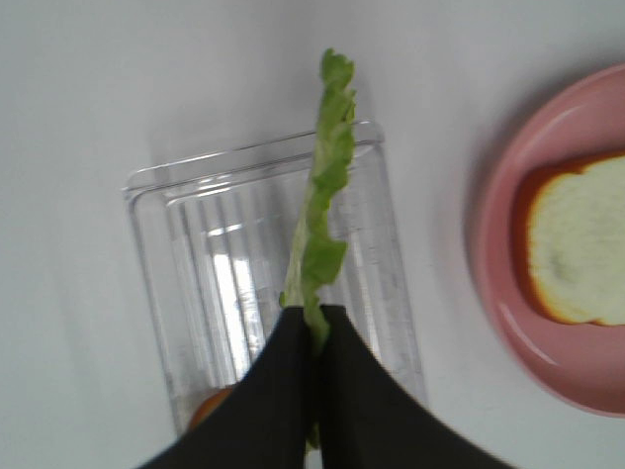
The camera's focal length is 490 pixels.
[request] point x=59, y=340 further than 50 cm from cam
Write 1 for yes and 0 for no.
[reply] 0
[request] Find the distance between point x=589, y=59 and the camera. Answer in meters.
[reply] 0.308 m
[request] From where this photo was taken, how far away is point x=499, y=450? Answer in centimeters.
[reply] 32.9 cm
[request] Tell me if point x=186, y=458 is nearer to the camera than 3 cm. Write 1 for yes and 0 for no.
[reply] 0
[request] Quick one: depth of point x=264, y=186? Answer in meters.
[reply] 0.300 m
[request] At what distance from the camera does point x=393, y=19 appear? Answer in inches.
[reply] 11.6 in
